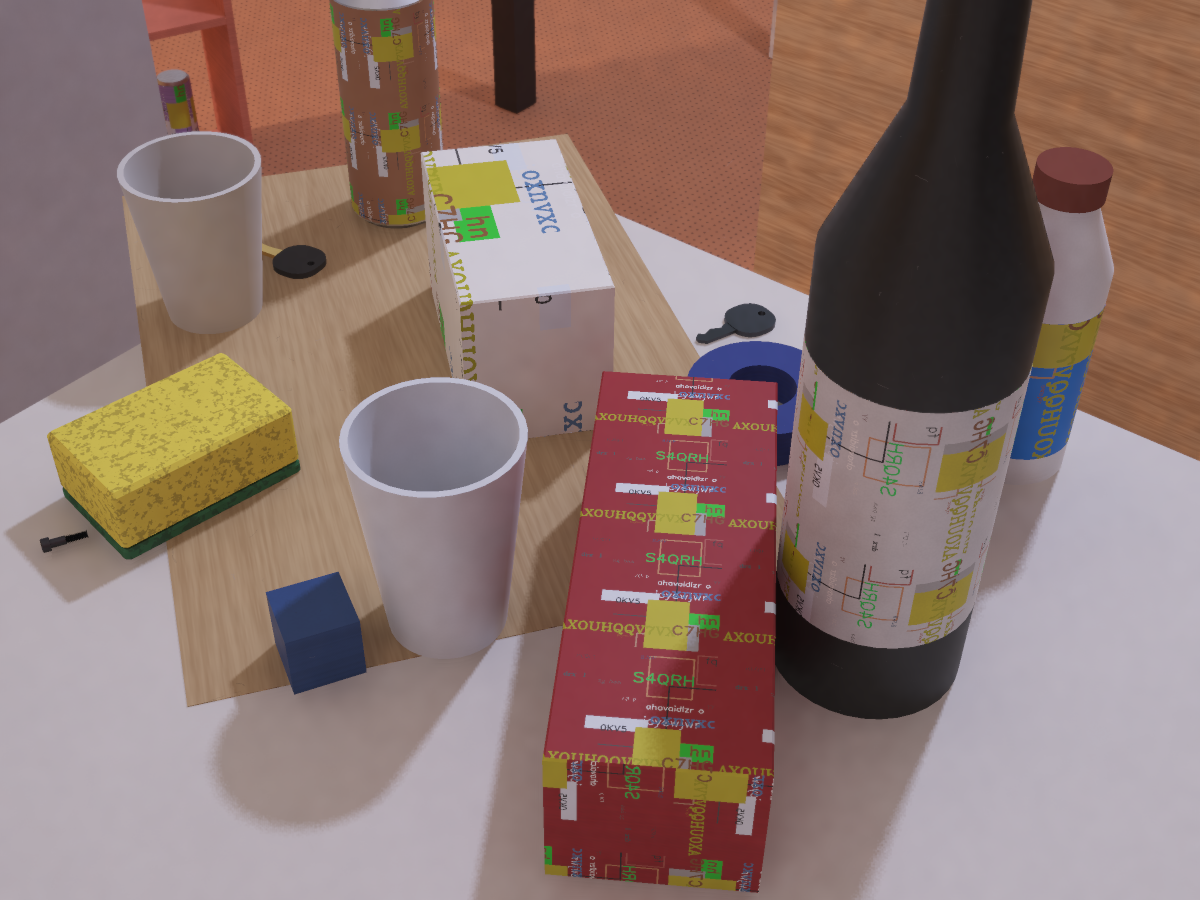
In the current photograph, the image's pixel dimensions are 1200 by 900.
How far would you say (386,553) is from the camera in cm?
56.1

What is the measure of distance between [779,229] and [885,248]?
0.810 metres

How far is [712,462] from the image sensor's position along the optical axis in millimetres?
594

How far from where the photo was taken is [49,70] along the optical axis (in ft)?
3.379

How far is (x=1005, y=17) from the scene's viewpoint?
421 mm

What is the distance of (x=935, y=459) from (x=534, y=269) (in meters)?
0.237

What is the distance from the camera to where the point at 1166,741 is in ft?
1.876

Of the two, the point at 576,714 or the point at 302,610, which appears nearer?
the point at 576,714

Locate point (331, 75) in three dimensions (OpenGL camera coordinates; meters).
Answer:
(-0.478, 0.666, -2.696)

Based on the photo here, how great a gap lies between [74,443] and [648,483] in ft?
0.813

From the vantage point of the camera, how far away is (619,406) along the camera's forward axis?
2.035 ft

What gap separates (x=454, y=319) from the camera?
2.235 feet

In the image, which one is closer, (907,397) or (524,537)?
(907,397)

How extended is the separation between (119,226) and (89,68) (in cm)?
12.6

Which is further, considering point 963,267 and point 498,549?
point 498,549

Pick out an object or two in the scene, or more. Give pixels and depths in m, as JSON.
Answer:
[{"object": "key", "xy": [296, 260], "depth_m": 0.810}]

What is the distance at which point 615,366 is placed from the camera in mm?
747

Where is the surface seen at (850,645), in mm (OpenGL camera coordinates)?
(92, -72, -556)
